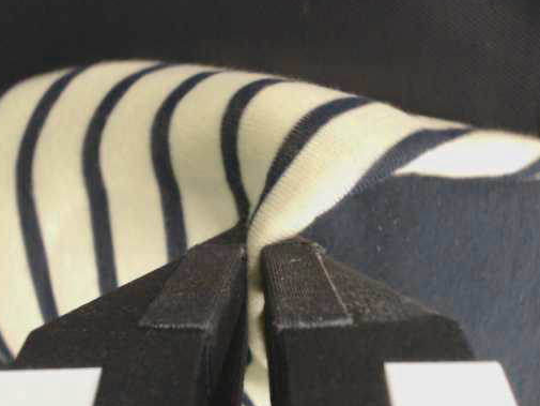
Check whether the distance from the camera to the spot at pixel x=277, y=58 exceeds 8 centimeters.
Yes.

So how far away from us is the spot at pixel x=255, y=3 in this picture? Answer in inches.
7.7 inches.

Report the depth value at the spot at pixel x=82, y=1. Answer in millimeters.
198 millimeters.

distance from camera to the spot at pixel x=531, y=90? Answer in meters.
0.196 meters.

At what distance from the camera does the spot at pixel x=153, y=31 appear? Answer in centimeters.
19.8 centimeters.

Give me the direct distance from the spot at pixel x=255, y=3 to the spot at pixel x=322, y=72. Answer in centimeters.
2.7 centimeters.

